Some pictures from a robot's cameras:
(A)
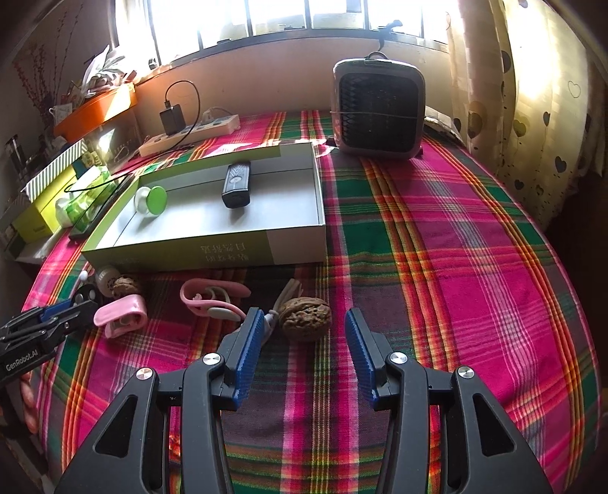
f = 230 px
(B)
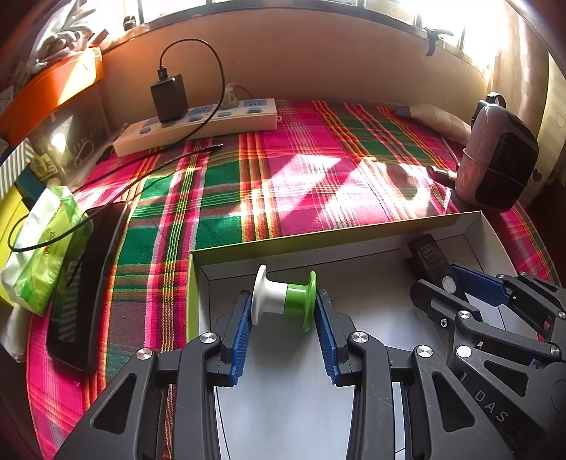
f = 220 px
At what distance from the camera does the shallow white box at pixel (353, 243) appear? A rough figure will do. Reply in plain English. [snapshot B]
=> The camera is 14 centimetres from the shallow white box at pixel (353, 243).
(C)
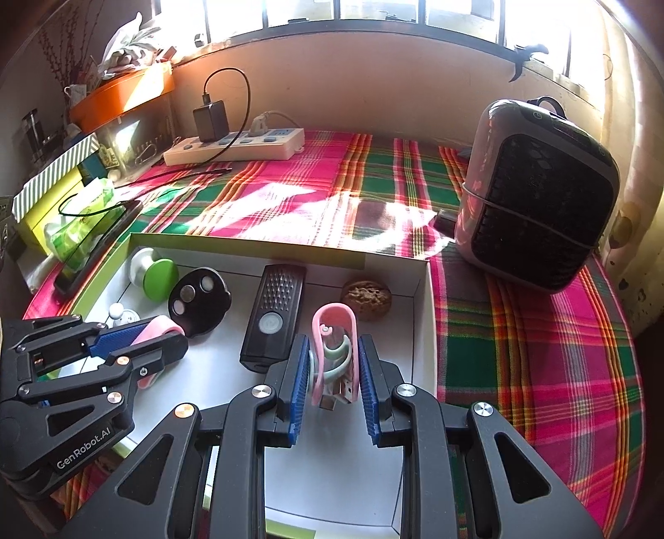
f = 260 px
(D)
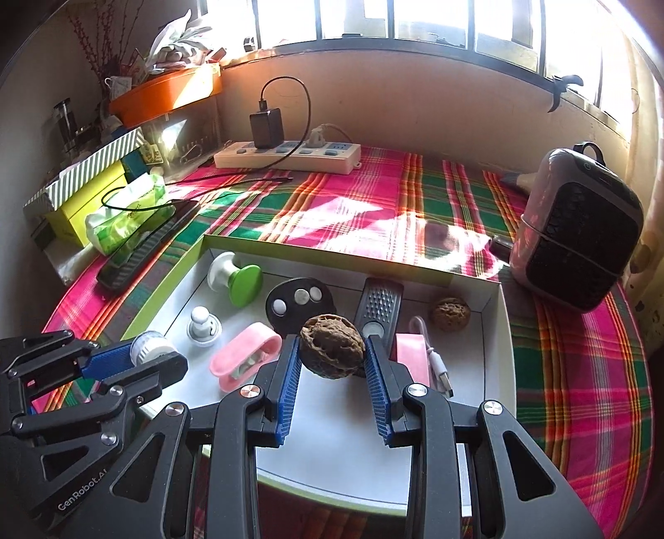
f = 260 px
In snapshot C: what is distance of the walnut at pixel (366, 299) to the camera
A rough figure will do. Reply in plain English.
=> The walnut at pixel (366, 299) sits about 14 centimetres away.
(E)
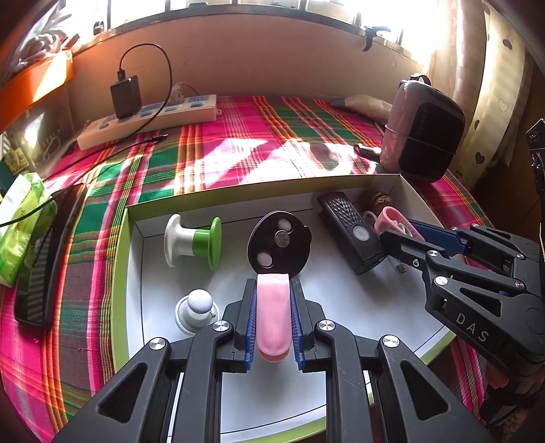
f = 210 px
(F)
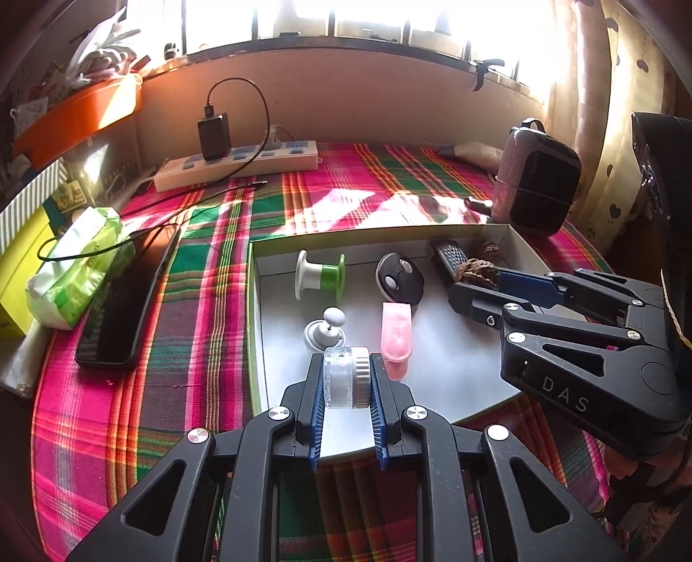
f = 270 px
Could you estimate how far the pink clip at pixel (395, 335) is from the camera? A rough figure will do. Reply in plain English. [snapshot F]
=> 15 centimetres.
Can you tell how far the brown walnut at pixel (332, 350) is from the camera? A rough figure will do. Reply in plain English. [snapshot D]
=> 11 centimetres.
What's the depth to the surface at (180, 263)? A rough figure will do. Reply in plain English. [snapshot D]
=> Its depth is about 18 centimetres.
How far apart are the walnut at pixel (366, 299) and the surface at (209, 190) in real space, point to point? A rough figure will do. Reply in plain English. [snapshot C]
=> The distance is about 25 centimetres.
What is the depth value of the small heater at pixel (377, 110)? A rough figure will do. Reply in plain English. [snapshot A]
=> That's 23 centimetres.
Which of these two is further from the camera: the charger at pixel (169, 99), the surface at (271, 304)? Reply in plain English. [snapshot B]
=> The charger at pixel (169, 99) is the more distant one.
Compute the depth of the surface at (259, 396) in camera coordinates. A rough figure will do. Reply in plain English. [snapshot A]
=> About 11 centimetres.
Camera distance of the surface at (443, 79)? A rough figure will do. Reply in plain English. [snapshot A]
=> That's 38 centimetres.
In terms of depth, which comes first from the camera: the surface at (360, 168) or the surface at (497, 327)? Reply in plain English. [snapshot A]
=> The surface at (497, 327) is nearer the lens.
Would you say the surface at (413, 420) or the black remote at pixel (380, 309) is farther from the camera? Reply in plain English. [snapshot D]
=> That would be the black remote at pixel (380, 309).
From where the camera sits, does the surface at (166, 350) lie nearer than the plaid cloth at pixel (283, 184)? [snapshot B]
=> yes
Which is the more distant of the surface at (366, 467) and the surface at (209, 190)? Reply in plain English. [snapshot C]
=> That would be the surface at (209, 190).
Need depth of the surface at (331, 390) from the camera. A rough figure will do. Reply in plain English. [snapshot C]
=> The surface at (331, 390) sits about 11 centimetres away.
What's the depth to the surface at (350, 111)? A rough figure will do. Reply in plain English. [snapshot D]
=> Depth: 41 centimetres.
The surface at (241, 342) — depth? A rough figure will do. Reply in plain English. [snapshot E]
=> Roughly 7 centimetres.
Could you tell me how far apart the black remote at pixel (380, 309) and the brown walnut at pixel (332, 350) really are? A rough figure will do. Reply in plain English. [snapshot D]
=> It's about 6 centimetres.
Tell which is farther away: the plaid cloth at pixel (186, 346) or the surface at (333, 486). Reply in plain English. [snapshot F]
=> The plaid cloth at pixel (186, 346), by depth.
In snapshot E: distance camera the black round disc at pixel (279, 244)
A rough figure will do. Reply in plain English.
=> The camera is 13 centimetres from the black round disc at pixel (279, 244).
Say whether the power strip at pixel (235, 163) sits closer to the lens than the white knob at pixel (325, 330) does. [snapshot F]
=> no
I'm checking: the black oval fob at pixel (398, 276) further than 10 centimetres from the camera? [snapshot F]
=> yes
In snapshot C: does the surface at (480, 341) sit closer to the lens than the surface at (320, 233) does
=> yes
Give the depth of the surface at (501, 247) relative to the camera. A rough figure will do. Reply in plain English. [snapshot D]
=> Roughly 22 centimetres.
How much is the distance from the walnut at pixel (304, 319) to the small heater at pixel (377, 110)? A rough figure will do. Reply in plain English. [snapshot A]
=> Roughly 25 centimetres.
